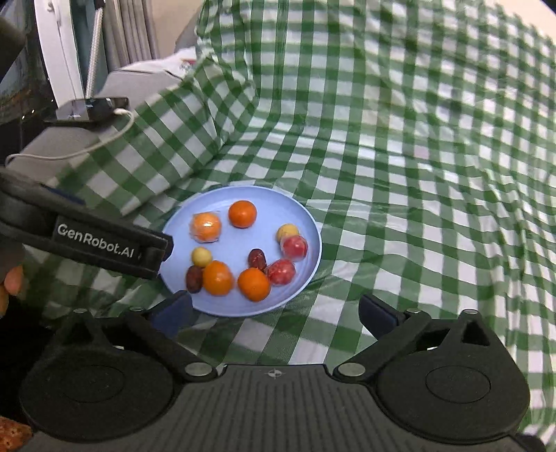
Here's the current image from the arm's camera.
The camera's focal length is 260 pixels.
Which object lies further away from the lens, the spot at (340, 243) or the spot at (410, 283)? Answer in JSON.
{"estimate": "spot at (340, 243)"}

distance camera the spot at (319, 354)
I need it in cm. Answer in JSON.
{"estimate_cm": 24.1}

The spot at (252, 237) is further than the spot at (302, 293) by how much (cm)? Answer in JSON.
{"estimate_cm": 4.7}

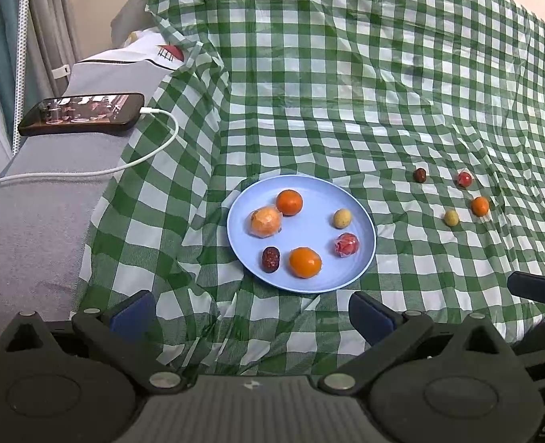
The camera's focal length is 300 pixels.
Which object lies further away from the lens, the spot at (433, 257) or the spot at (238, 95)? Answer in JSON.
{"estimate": "spot at (238, 95)"}

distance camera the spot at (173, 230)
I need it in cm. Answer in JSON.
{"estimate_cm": 29.2}

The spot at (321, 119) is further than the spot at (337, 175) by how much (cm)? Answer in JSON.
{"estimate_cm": 10.7}

